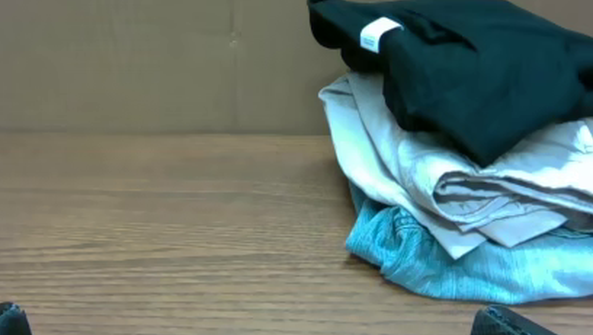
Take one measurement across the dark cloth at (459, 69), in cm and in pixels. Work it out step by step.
Actual span ≈ 23.4 cm
Endpoints: (309, 10), (581, 117)
Span in pixels = √((581 - 309)² + (117 - 10)²) = 292 px
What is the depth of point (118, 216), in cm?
47.4
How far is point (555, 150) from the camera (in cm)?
35.3
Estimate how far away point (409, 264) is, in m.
0.35
